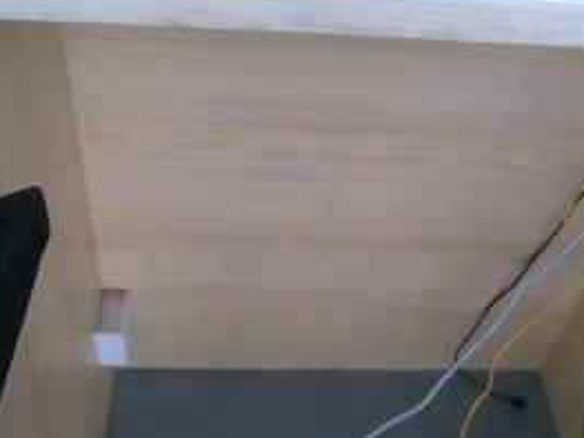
**Question:** Please report the distance between the lens and the surface at (67, 190). In metres, please. Answer in JSON.
**Answer:** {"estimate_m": 0.823}

**Question:** Which sits in front relative to the camera, the surface at (578, 425) or the surface at (356, 181)? Answer in JSON.
**Answer:** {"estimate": "surface at (356, 181)"}

**Question:** Estimate, in the real 3D scene, the distance from the surface at (578, 425) to the surface at (496, 267). In metres, please. Answer in JSON.
**Answer:** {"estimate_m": 0.297}

**Question:** what depth is the surface at (496, 267) at
In metres, please. Answer in JSON.
**Answer:** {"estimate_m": 1.098}

**Question:** Which sits in front relative to the camera, the surface at (551, 138) or the surface at (145, 336)? Answer in JSON.
**Answer:** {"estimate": "surface at (551, 138)"}

